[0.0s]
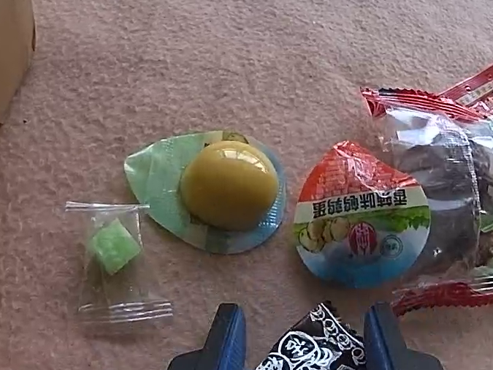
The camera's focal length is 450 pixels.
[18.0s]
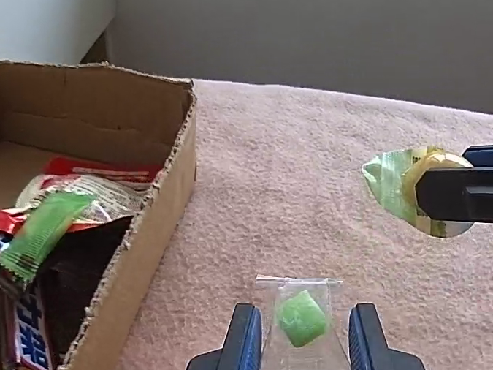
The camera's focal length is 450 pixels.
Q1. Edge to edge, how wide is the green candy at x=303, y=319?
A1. 12 mm.

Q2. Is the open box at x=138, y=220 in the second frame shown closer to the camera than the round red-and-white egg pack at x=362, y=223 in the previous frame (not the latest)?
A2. No.

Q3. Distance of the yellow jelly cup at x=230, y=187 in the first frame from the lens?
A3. 129 mm.

